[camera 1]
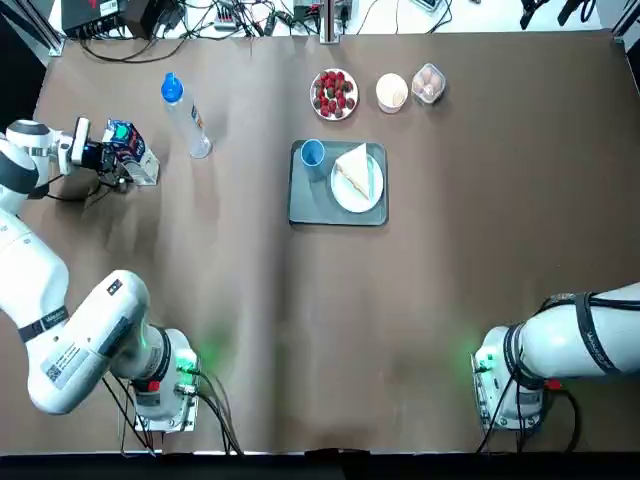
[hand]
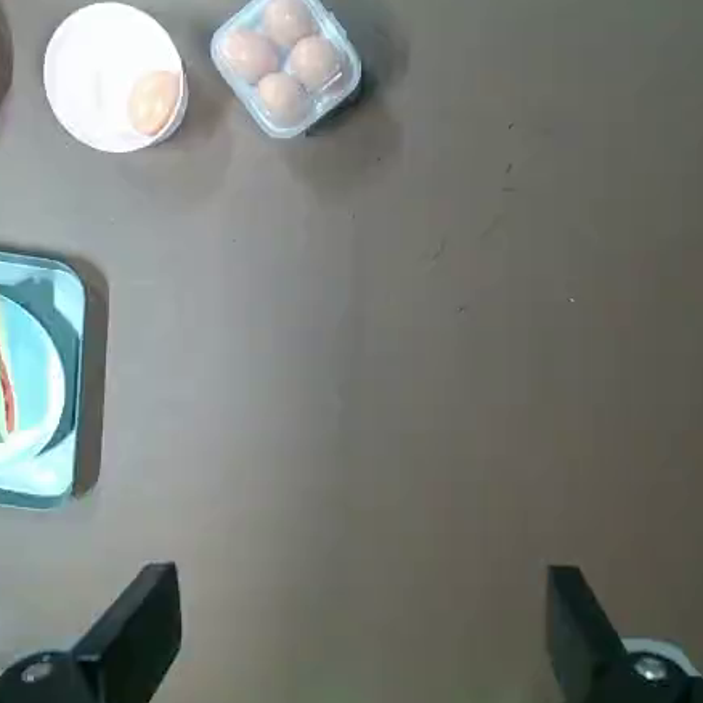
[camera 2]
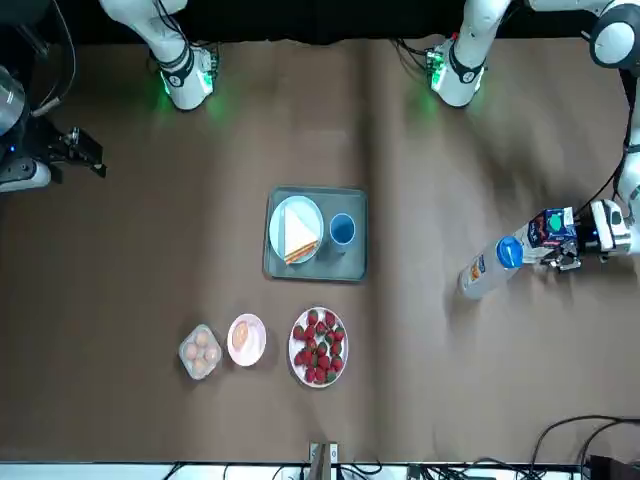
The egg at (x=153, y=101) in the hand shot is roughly 42 millimetres across.
